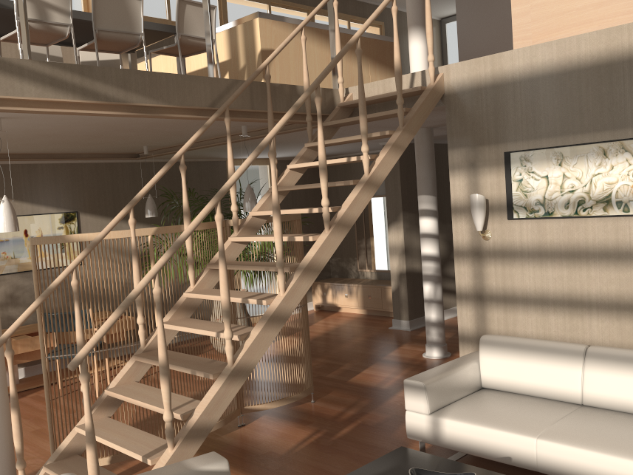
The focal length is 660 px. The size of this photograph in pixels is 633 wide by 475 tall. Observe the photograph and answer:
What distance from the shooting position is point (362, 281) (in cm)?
992

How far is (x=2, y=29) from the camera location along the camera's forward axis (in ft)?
18.4

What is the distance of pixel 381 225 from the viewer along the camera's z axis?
9880mm

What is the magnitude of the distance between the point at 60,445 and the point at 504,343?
2882 mm

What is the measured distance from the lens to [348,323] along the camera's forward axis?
355 inches

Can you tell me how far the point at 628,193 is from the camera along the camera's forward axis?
416cm

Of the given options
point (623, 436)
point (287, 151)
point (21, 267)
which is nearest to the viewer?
point (623, 436)

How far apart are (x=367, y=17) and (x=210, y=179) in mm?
4522

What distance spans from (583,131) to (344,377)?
325 cm

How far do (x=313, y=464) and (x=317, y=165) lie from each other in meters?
2.15

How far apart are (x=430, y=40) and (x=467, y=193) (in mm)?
1182

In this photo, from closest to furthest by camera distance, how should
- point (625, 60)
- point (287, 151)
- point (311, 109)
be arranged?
point (625, 60)
point (311, 109)
point (287, 151)

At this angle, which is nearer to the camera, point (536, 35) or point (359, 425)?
point (536, 35)

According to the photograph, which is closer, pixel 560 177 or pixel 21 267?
pixel 560 177

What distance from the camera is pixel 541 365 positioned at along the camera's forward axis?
165 inches

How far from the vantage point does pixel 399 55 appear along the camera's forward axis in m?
4.66

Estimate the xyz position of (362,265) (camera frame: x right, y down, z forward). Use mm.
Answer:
(713, 438, 10216)

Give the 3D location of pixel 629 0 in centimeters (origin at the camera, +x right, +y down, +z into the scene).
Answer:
(201, -152, 425)

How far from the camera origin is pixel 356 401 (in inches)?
221

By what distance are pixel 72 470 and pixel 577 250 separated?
3455mm

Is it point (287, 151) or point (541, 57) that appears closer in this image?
point (541, 57)

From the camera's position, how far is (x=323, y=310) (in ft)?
33.6

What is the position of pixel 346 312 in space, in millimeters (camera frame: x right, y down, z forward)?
(446, 1139, 9902)
